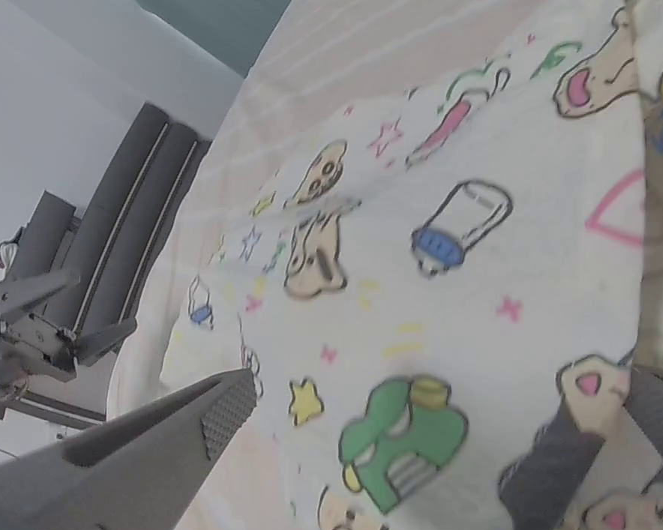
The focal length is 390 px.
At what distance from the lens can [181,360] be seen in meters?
0.25

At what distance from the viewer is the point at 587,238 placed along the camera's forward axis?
84mm

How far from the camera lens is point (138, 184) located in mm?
1912

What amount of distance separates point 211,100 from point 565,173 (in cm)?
232.6

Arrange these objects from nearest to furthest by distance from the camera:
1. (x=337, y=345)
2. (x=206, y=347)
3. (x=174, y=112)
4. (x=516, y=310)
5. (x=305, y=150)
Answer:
1. (x=516, y=310)
2. (x=337, y=345)
3. (x=206, y=347)
4. (x=305, y=150)
5. (x=174, y=112)

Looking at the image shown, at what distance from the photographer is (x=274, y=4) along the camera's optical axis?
5.478 ft

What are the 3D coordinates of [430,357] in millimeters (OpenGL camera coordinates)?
(29, -29, -116)

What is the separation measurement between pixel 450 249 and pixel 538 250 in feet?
0.09

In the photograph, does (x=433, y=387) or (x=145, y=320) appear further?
(x=145, y=320)

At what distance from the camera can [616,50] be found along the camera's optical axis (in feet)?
0.27

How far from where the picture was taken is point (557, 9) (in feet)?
0.36

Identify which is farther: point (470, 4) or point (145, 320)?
point (145, 320)

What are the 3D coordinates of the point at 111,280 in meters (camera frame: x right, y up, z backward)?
(-1.036, -0.105, -1.791)

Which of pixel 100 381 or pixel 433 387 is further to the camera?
pixel 100 381

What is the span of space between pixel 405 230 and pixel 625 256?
2.83 inches

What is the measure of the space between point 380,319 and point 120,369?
55.2cm

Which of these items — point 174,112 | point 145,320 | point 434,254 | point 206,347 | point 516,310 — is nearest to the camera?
point 516,310

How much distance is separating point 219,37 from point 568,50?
7.528 ft

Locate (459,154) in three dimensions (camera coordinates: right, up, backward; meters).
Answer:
(0.045, 0.038, -0.128)

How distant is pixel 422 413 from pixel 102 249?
2.02m

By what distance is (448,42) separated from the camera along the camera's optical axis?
23.9 centimetres

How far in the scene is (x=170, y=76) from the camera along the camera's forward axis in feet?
6.40

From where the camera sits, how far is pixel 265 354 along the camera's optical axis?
0.601ft
